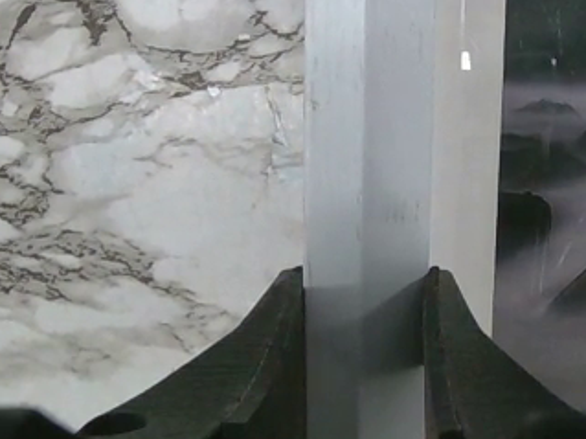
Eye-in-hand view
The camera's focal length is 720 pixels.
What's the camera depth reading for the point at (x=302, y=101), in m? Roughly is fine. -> 0.20 meters
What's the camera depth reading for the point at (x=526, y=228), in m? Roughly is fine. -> 0.19 meters
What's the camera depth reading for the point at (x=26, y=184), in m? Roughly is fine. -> 0.23 meters
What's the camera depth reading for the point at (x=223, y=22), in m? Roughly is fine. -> 0.21 meters
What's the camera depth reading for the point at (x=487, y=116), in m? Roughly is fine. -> 0.19 meters
